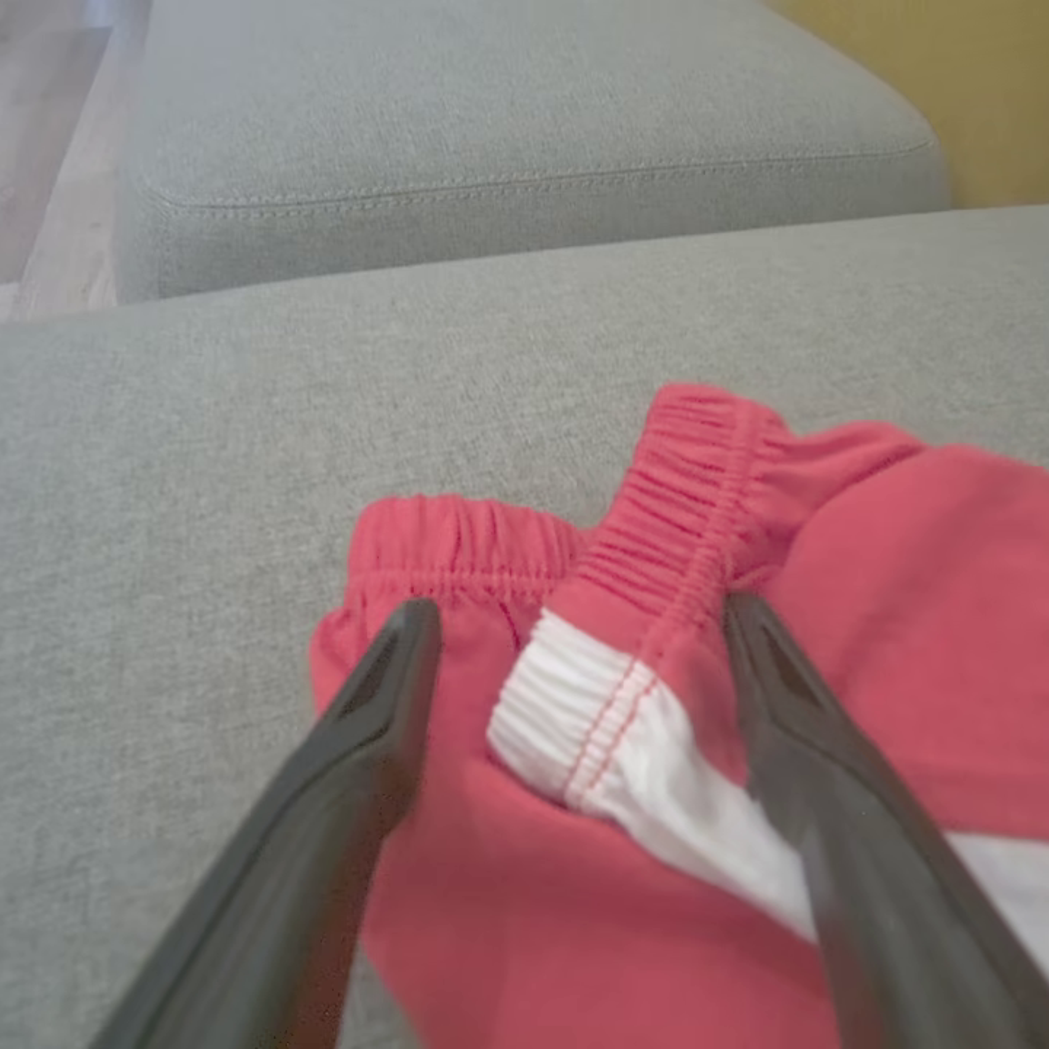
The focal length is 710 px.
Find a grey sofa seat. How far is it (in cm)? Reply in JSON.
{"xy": [373, 133], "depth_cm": 38.7}
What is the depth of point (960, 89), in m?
0.52
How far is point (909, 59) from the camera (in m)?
0.55
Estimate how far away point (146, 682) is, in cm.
13.4
